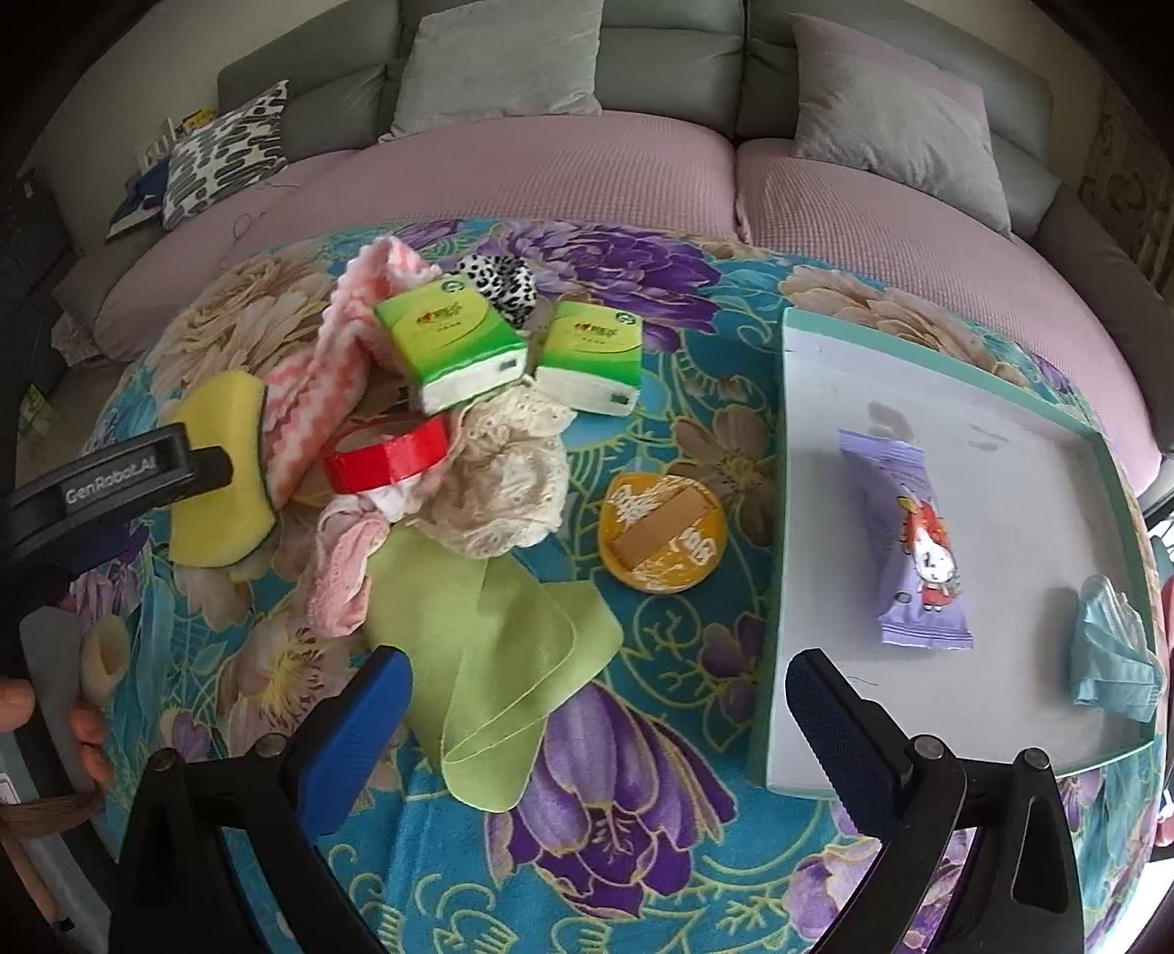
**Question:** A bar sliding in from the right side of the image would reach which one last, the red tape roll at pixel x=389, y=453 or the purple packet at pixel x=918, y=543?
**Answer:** The red tape roll

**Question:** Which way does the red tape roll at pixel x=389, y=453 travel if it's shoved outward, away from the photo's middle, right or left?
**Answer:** Left

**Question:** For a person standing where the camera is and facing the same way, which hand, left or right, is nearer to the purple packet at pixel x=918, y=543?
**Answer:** Right

